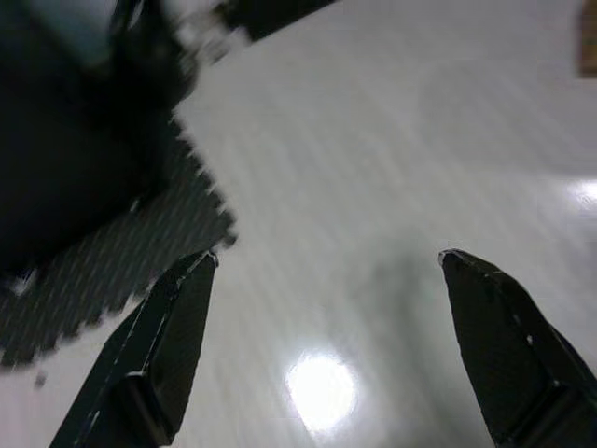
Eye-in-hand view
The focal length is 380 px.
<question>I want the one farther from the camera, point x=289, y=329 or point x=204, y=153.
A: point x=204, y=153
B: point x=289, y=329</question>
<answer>A</answer>
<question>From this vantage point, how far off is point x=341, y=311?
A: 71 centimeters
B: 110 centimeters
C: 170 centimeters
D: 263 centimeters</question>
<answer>A</answer>
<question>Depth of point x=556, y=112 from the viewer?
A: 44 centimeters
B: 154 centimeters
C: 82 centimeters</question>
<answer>C</answer>
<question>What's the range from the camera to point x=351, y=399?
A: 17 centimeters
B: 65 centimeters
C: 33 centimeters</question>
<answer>B</answer>
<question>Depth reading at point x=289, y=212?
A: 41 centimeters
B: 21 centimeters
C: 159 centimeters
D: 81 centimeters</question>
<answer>D</answer>
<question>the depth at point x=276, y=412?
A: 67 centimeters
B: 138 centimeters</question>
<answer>A</answer>
